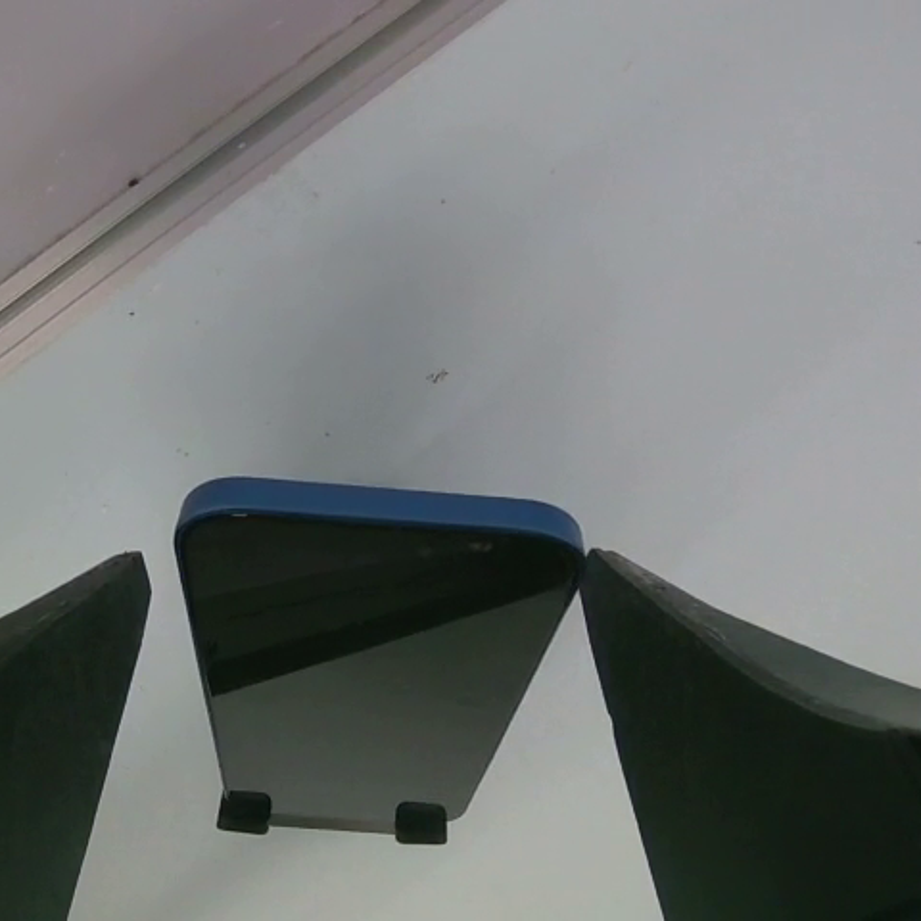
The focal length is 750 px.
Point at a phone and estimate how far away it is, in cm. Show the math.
Position in the image: (375, 624)
Endpoints: (196, 651), (532, 675)
Size in pixels = sqrt((532 - 196)**2 + (675 - 651)**2) = 337 px
Physical size ~ 6.9 cm
Depth = focal length * physical size / size in pixels = 750 * 6.9 / 337 = 15.4 cm
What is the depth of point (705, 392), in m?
0.30
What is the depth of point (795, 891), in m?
0.08
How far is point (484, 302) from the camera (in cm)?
30.0
